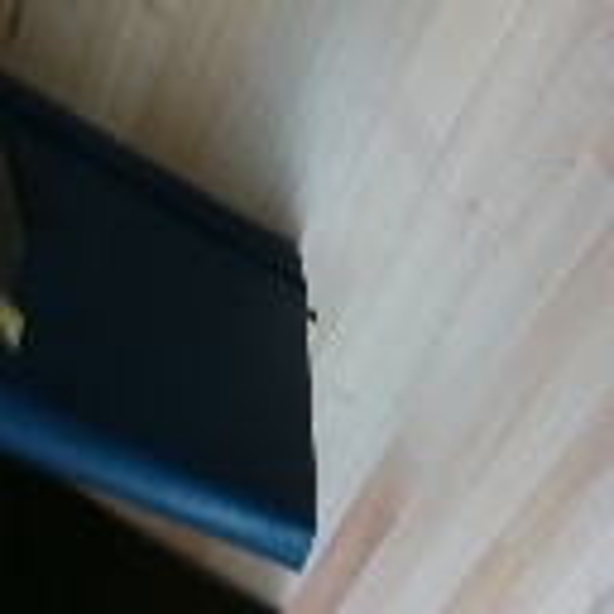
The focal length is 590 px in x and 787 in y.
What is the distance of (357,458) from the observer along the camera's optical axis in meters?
0.377

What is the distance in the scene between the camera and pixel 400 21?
0.292m

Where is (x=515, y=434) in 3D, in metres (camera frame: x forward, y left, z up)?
(0.372, -0.130, -0.060)

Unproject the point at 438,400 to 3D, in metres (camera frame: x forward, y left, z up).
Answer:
(0.363, -0.080, -0.044)

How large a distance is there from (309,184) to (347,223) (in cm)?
2.7

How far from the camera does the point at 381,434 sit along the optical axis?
371mm

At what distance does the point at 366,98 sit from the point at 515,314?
12.9 cm

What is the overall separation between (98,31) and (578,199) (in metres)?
0.256

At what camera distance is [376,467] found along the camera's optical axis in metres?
0.380

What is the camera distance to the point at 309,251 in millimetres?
331

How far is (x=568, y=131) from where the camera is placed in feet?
1.017

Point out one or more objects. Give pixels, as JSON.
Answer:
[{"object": "dark blue-edged slab", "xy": [146, 338]}]

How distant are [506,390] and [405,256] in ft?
0.304

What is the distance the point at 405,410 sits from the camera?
36.6cm

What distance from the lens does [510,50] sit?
297 mm
